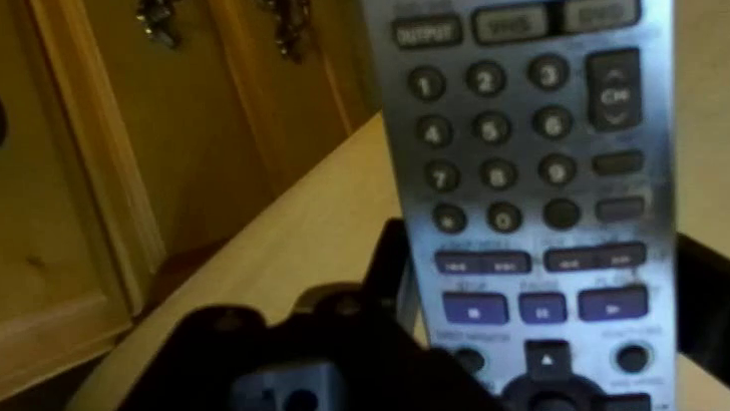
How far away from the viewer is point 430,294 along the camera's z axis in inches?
5.75

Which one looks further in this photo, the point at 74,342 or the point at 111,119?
the point at 111,119

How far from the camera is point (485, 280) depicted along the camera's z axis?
142 mm

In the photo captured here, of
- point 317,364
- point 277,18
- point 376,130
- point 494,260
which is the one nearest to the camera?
point 317,364

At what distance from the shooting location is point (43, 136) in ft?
0.990

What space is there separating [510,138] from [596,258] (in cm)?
2.9

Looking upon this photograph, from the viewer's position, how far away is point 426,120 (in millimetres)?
129

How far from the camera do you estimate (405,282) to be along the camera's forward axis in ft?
0.449

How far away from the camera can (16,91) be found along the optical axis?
29.5 centimetres

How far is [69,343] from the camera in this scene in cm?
29.5

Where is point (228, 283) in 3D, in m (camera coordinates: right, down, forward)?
(-0.056, 0.032, 0.311)

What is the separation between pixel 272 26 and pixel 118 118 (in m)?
0.201

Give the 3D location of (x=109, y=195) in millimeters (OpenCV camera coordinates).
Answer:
(-111, -5, 328)

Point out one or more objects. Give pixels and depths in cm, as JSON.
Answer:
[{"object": "grey remote control", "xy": [498, 128], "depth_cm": 12.6}, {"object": "desk", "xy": [292, 239], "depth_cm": 29.7}]

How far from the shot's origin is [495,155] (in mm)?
129

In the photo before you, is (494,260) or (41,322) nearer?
(494,260)

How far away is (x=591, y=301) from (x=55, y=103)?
0.252 m
